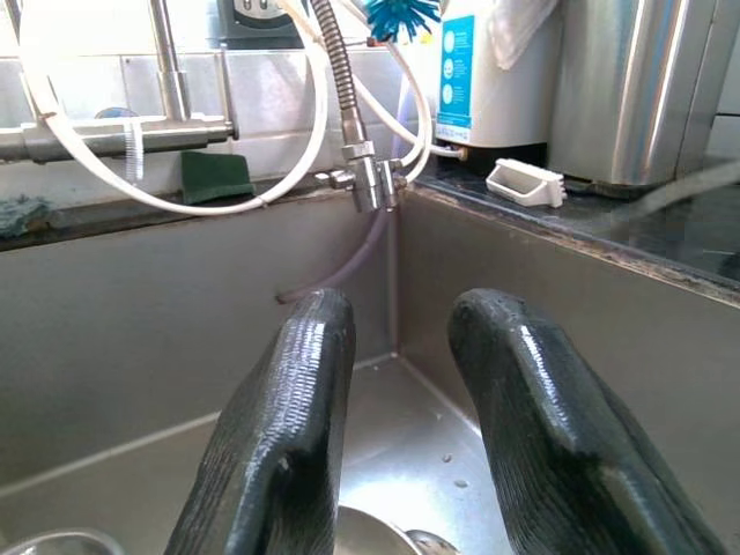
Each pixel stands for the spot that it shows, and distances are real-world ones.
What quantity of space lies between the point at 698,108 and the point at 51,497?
62.3cm

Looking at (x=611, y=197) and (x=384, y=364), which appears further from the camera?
(x=384, y=364)

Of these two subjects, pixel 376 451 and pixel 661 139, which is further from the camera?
pixel 376 451

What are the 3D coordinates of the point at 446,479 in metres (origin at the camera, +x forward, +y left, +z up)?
(0.396, -0.062, -0.175)

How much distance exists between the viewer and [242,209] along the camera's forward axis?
1.322 feet

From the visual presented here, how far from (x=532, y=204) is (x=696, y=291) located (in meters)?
0.14

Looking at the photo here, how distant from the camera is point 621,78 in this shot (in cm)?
35.3

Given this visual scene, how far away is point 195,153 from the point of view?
0.43 meters

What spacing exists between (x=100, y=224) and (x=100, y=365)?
0.12m

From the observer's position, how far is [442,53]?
18.40 inches

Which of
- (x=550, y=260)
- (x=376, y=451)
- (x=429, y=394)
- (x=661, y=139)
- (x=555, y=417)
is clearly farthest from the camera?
(x=429, y=394)

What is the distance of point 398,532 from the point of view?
327 millimetres

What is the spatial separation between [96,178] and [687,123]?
0.49 metres

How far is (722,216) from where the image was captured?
32.7 cm

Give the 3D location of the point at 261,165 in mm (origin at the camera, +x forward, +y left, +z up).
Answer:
(463, 114, 111)

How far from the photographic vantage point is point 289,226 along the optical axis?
1.449 ft

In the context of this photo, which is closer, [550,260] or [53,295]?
[550,260]

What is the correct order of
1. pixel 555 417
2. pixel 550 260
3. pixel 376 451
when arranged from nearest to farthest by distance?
pixel 555 417, pixel 550 260, pixel 376 451

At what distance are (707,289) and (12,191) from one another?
1.579 feet

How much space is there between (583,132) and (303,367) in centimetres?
39.2

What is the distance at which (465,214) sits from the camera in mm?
392

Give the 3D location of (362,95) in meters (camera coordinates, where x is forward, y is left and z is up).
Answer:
(0.414, 0.012, 0.163)

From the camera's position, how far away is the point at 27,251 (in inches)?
13.53
